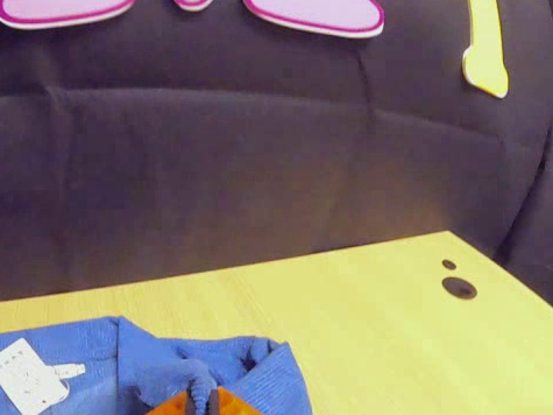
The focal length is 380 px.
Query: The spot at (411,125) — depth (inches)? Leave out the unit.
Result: 16.5
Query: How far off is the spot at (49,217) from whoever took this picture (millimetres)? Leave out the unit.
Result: 294
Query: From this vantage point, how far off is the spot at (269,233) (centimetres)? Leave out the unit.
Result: 41.8
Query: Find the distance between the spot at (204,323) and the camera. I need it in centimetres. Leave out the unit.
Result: 35.3
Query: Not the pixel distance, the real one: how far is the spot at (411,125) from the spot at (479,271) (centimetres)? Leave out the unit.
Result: 27.3
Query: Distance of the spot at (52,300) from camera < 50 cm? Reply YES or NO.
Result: YES
